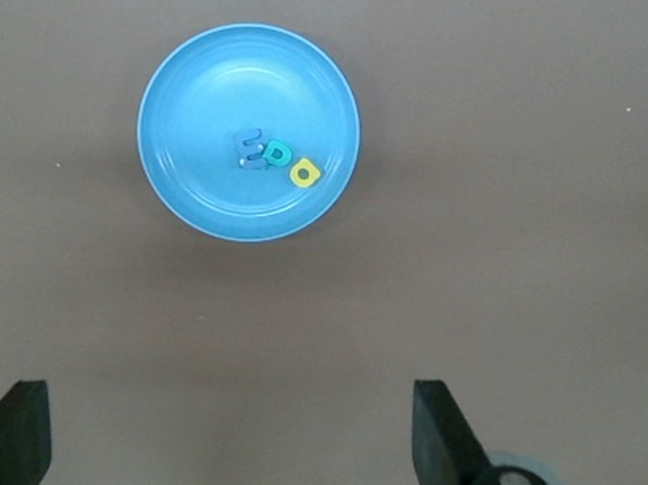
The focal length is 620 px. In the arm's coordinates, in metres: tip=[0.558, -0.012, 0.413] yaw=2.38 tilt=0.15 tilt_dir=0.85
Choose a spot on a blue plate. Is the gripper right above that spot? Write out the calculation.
Blue plate: at (238, 78)
Where the gripper would land: (258, 124)
Offset right in the image ~ -0.017 m
Offset up in the image ~ 0.041 m
Image right, in the arm's axes = (cos(yaw), sin(yaw)) = (cos(2.38), sin(2.38)) = (-0.724, 0.690)
Image up, in the arm's axes = (-sin(yaw), cos(yaw)) = (-0.690, -0.724)
Move = offset right * image right + offset up * image up = -0.017 * (-0.724, 0.690) + 0.041 * (-0.690, -0.724) = (-0.016, -0.041) m
Goal = tip + move = (0.558, -0.012) + (-0.016, -0.041) = (0.542, -0.053) m
Distance to move = sqrt((-0.016)**2 + (-0.041)**2) = 0.044 m
Lined up (within 0.02 m)? 0.044 >= 0.02, so no
